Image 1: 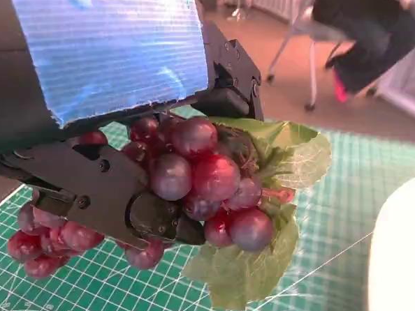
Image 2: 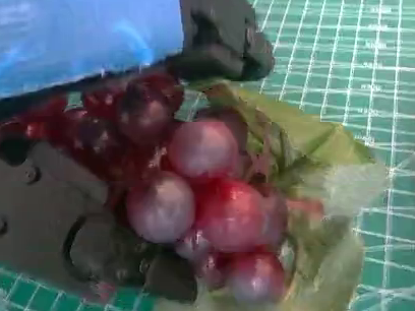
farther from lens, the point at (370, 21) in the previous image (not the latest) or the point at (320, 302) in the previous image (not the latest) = point at (370, 21) in the previous image (not the latest)
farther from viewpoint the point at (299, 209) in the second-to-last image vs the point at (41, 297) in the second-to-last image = point at (299, 209) in the second-to-last image
